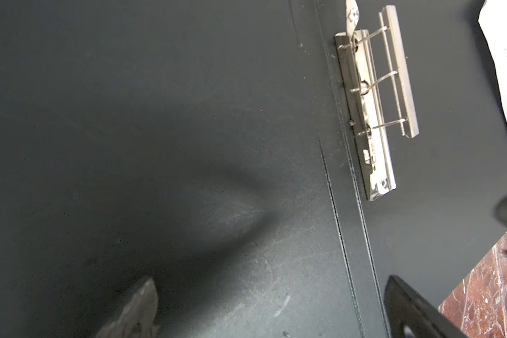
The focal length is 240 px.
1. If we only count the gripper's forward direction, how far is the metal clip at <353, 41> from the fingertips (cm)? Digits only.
9.1
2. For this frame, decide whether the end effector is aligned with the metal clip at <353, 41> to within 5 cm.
Nope
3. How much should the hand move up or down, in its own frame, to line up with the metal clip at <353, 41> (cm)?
up: 8.0
